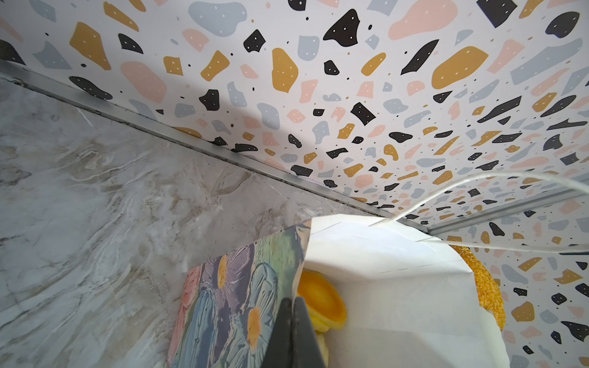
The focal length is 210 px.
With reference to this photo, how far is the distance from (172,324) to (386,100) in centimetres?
44.6

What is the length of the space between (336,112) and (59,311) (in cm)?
43.9

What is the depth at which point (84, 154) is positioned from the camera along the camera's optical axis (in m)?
0.281

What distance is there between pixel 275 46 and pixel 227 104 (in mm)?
121

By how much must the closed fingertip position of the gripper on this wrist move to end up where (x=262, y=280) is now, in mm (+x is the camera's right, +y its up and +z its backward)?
(-15, 4, -22)

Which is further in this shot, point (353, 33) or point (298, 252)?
point (353, 33)

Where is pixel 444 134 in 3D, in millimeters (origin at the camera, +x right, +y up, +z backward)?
(310, 109, -413)

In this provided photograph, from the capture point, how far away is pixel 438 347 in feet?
0.655

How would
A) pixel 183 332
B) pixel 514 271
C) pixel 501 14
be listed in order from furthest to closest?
pixel 514 271 → pixel 501 14 → pixel 183 332

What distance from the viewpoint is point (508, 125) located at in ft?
1.288

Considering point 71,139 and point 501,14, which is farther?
point 71,139

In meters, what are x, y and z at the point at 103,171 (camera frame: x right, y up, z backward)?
(-0.261, 0.027, -0.286)

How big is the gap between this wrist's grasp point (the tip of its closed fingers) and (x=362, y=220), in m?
0.078

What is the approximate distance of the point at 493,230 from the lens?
27.58 inches

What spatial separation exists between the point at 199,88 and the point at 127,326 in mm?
314

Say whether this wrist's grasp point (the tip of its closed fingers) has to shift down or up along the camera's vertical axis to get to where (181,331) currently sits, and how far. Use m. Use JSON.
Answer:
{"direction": "down", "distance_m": 0.096}

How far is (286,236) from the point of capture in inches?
4.39

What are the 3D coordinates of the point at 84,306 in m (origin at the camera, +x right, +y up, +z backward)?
(-0.234, -0.120, -0.231)

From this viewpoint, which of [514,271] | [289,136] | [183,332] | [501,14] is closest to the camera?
[183,332]

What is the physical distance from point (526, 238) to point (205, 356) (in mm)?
933

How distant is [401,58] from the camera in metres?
0.285

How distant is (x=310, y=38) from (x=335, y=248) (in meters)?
0.243

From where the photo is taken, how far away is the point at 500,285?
0.659 meters

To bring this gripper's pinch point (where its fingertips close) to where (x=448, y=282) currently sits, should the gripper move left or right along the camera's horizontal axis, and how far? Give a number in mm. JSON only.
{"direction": "right", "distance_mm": 161}

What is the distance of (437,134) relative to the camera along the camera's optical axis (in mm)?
410

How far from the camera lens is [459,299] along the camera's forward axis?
0.200 metres

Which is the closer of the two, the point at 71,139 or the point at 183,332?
the point at 183,332
